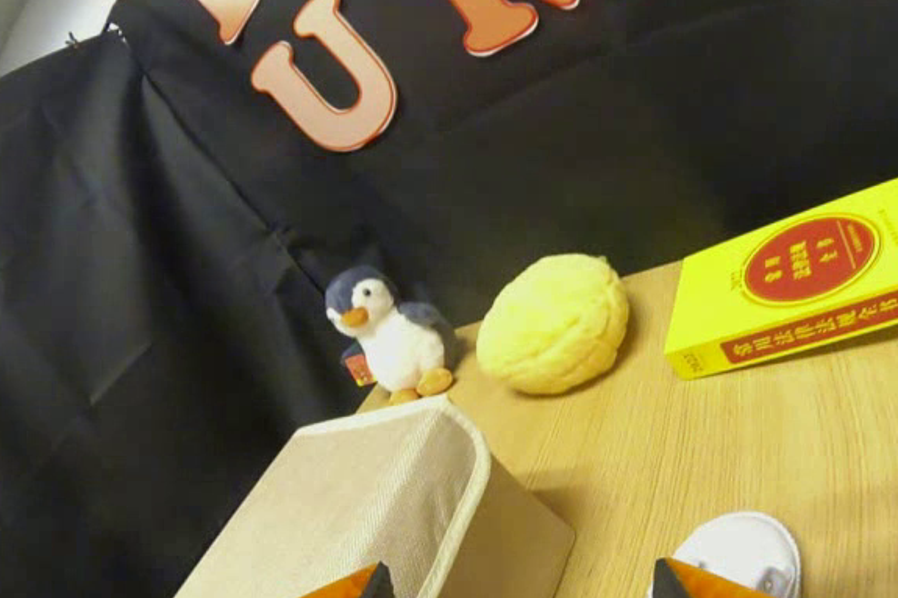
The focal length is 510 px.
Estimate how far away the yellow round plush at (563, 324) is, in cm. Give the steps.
Real size ~ 14.4 cm
Edges: (481, 324), (625, 324)
Size in the image = 625 - 481 = 144 px
Distance from the camera = focal length * real size / size in the image = 510 * 14.4 / 144 = 51.0 cm
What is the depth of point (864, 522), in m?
0.246
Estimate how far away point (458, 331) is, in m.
0.854
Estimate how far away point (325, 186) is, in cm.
89.8
